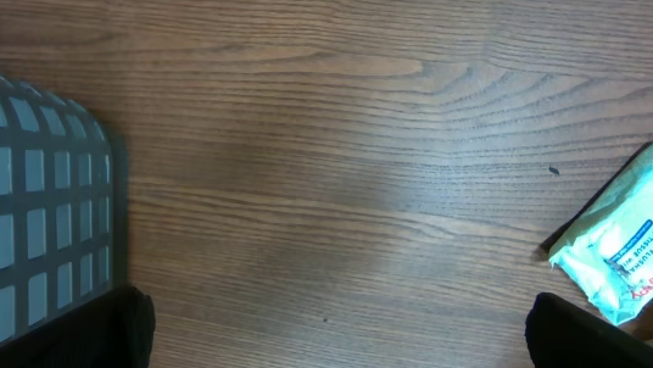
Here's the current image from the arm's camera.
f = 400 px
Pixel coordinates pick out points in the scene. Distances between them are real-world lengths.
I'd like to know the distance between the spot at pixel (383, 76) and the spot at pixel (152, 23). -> ~200mm
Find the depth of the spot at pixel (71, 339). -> ~73mm
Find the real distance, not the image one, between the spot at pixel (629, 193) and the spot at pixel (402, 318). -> ~194mm
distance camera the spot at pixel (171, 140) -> ~337mm
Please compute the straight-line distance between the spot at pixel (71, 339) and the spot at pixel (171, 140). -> ~285mm
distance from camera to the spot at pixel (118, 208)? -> ~345mm
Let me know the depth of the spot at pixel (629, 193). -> ~282mm
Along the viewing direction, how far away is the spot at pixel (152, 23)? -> ~333mm
